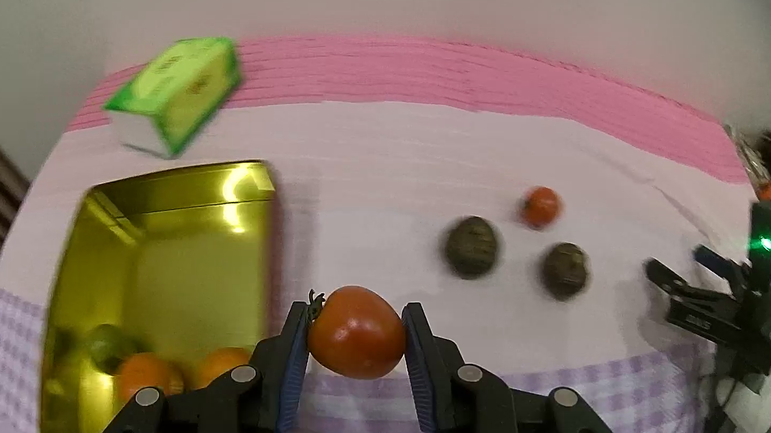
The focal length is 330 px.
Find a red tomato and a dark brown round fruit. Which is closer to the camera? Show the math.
Red tomato: at (358, 335), depth: about 10.0 cm
Dark brown round fruit: at (565, 271), depth: about 19.4 cm
Depths: 10.0 < 19.4
Closer to the camera: red tomato
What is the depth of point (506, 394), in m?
0.065
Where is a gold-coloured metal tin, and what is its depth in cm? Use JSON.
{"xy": [168, 256], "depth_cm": 22.5}
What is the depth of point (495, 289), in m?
0.211
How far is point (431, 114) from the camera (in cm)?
30.0
